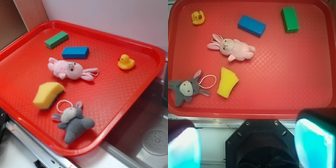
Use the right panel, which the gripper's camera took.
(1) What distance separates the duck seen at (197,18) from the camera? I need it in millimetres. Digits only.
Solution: 292
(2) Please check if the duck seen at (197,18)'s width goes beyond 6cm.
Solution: No.
